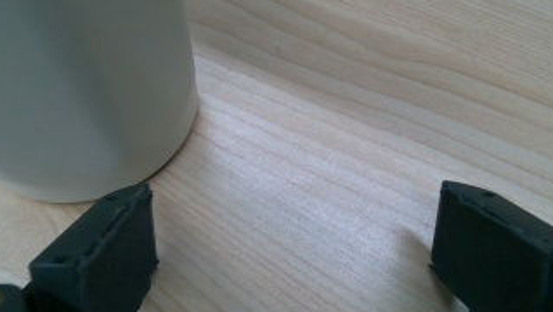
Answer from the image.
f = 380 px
camera-to-tub at <44, 73> distance:
0.064 meters
measured depth of the spot at <295, 92>:
0.133 meters
larger camera distance the spot at <259, 87> or the spot at <543, 307>:
the spot at <259, 87>
the spot at <507, 148> distance to camera:
0.123 meters
the spot at <539, 52> range from camera:
0.147 meters
farther item, the spot at <13, 61> vs the spot at <210, 104>:
the spot at <210, 104>
straight-line distance the tub at <44, 73> to the spot at <539, 52>:
0.164 meters
